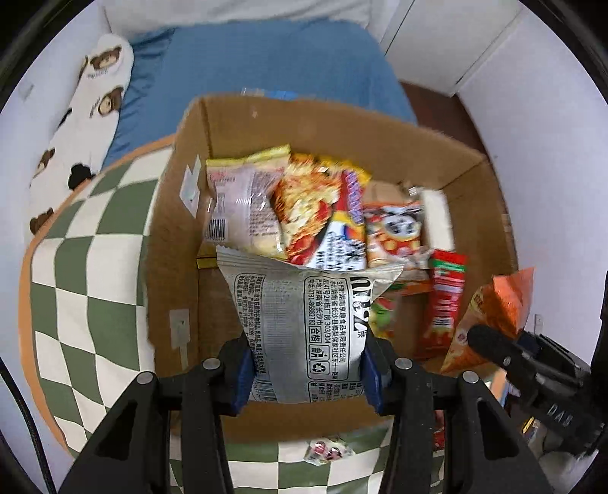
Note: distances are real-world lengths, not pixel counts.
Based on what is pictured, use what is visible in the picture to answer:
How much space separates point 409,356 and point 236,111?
0.317 meters

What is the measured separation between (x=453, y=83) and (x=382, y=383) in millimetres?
2305

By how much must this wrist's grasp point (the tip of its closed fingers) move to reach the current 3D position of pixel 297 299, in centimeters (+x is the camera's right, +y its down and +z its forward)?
(-0.3, -1.8, -4.4)

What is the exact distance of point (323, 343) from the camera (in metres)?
0.085

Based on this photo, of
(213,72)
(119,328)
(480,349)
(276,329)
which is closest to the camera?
(276,329)

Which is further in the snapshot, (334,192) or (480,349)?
(334,192)

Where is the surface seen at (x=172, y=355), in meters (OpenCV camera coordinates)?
(-0.092, 0.070, 0.134)

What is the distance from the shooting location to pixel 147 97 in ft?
1.923

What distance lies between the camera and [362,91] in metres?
0.701

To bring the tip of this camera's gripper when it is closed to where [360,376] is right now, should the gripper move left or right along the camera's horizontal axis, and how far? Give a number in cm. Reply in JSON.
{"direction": "right", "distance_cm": 2.4}

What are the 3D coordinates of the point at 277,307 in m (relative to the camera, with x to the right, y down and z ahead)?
(-0.011, 0.020, 0.087)

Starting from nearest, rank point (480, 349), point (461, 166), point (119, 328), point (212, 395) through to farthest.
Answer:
point (212, 395) < point (480, 349) < point (119, 328) < point (461, 166)

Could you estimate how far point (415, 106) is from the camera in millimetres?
1331

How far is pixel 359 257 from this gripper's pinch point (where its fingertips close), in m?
0.113

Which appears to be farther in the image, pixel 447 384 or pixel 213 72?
pixel 213 72

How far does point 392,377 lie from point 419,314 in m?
0.217

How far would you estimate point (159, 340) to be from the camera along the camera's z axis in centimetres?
11.7

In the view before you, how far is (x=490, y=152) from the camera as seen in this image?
1.305 meters

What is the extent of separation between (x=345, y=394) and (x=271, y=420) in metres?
0.082

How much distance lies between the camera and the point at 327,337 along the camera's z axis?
85 mm

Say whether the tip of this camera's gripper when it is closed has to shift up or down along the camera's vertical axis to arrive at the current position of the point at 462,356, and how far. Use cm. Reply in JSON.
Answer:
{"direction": "down", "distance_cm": 3.8}

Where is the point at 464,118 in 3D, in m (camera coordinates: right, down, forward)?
(1.414, -1.219, 1.445)

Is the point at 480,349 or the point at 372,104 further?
the point at 372,104

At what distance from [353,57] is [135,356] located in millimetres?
1183

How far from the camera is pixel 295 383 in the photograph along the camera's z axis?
0.090m

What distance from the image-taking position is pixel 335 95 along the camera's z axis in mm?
684

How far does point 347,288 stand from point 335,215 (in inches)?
5.58
